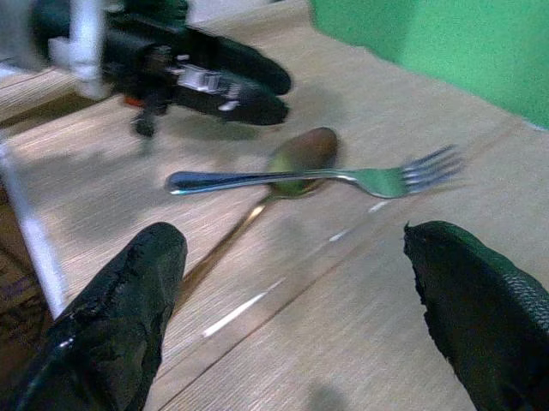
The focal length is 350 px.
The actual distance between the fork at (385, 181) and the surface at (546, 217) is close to 10.0 cm.
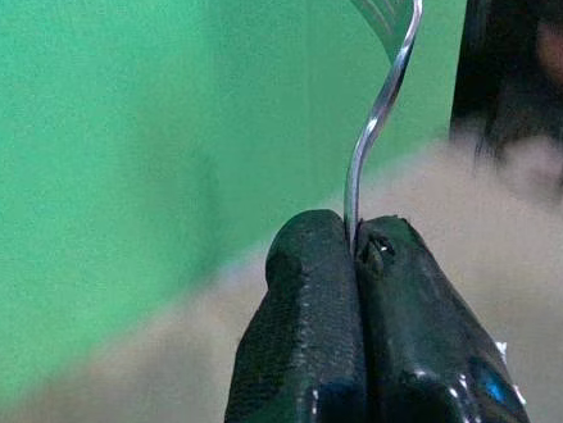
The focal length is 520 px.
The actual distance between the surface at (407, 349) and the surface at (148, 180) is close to 22.0 cm.
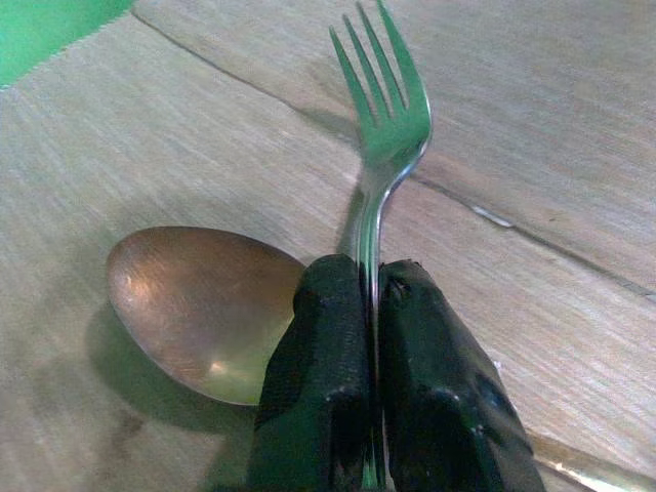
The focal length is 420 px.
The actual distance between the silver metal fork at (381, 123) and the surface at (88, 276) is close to 11.2 cm.
